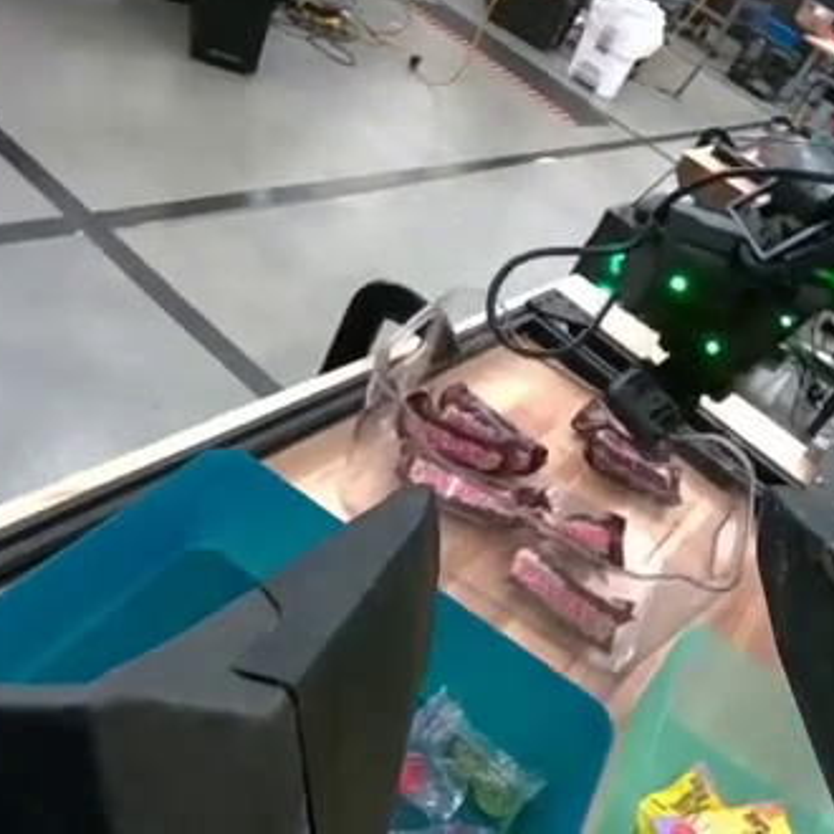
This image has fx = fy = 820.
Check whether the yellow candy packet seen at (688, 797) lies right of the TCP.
yes

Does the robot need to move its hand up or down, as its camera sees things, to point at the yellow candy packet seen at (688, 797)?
down

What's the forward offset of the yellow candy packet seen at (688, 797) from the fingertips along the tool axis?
approx. 25.9 cm

